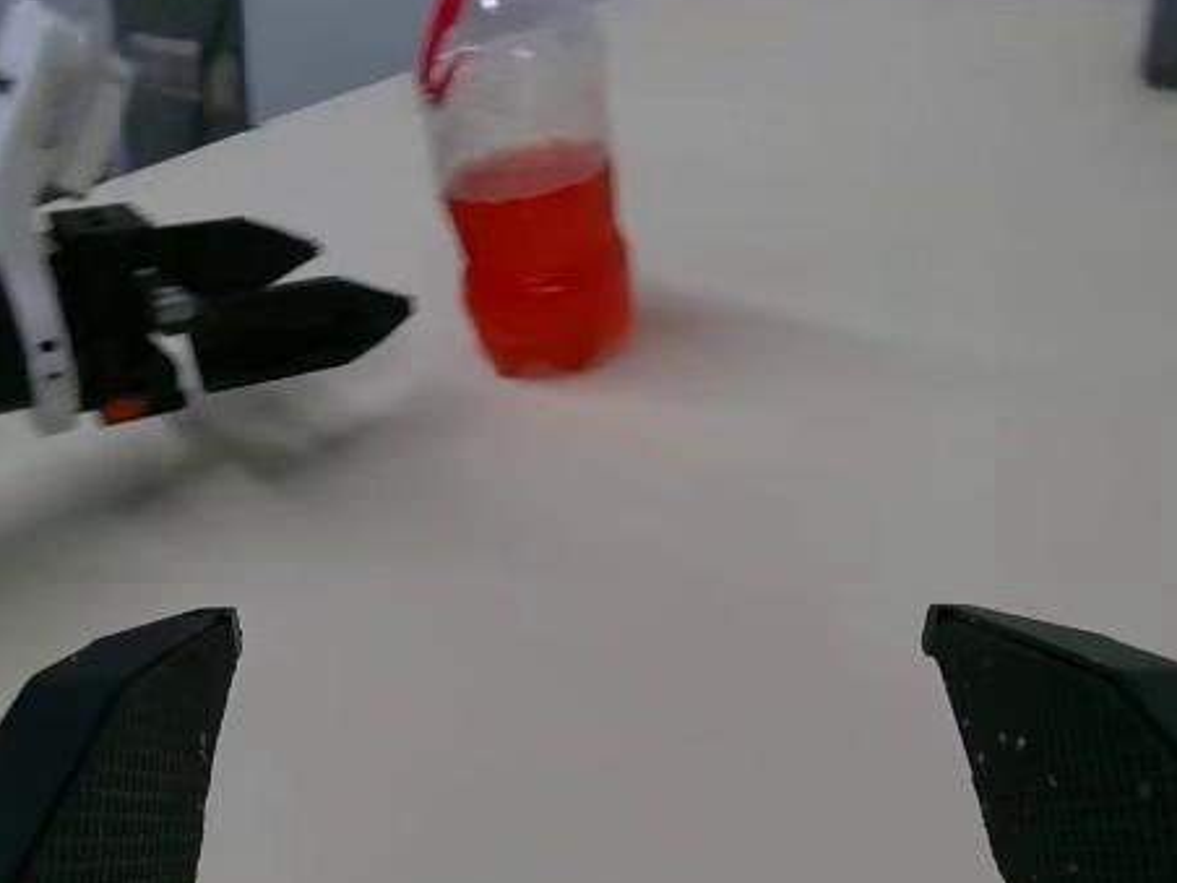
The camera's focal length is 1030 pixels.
### Can I get the width of the red-orange drink? Use a full sentence.
The true width of the red-orange drink is 55 mm.

### Any idea how far the bottle at 514,61 is from the red-orange drink at 532,209? Use a full sentence.
The segment joining the bottle at 514,61 and the red-orange drink at 532,209 has a length of 45 mm.

